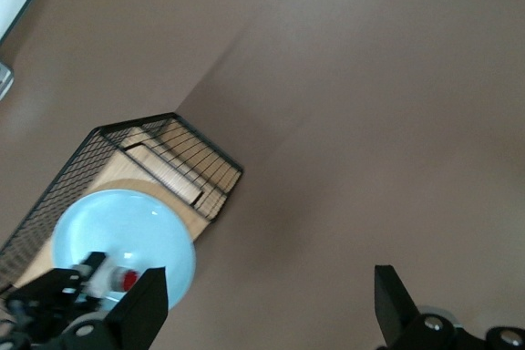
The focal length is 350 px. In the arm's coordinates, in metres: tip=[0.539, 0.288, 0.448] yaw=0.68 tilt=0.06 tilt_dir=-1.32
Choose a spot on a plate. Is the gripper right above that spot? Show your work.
Plate: at (100, 237)
Spot straight below the gripper: (291, 133)
Gap right in the image ~ -0.250 m
Gap up in the image ~ -0.113 m
Image right, in the arm's axes = (cos(yaw), sin(yaw)) = (cos(0.68), sin(0.68)) = (0.778, 0.629)
Image up, in the arm's axes = (-sin(yaw), cos(yaw)) = (-0.629, 0.778)
Move = gap right * image right + gap up * image up = -0.250 * (0.778, 0.629) + (-0.113) * (-0.629, 0.778) = (-0.123, -0.245) m
Target = tip + move = (0.539, 0.288) + (-0.123, -0.245) = (0.416, 0.043) m
Length of the move = sqrt((-0.123)**2 + (-0.245)**2) = 0.274 m
Lined up (within 0.02 m)? 0.274 >= 0.02, so no
